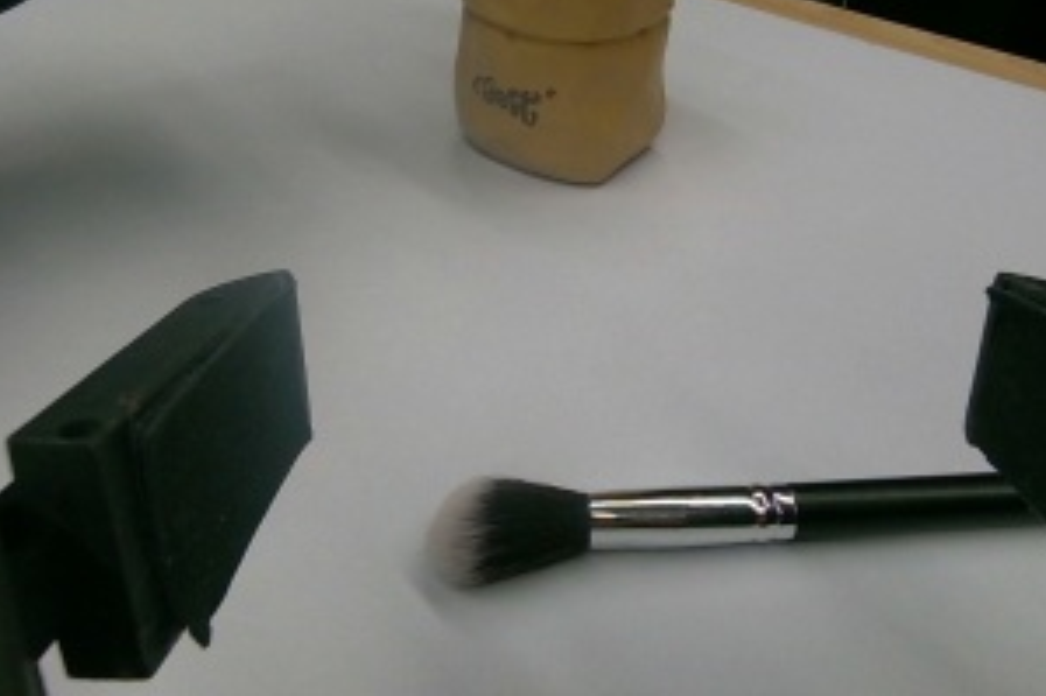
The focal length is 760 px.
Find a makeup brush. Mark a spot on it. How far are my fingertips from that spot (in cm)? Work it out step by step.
Where the fingertips would meet: at (629, 320), depth: about 11.2 cm
Makeup brush: at (516, 526), depth: about 15.9 cm
Ahead = object depth - fingertip depth = 15.9 - 11.2 = 4.7 cm
Right of the fingertips: about -2.0 cm
Down from the fingertips: about 4.6 cm
Total distance = sqrt(ahead^2 + right^2 + down^2) = sqrt(4.7^2 + (-2.0)^2 + 4.6^2) = 6.9 cm
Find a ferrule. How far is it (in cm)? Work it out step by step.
Pixel: (655, 519)
Edge pixels: (593, 521), (796, 515)
Span in pixels = sqrt((796 - 593)^2 + (521 - 515)^2) = 203 px
True span: about 4.4 cm
Distance = focal length * true span / span in pixels = 760 * 4.4 / 203 = 16.5 cm
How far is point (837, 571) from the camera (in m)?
0.168
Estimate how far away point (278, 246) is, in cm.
26.4
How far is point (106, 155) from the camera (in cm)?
31.1
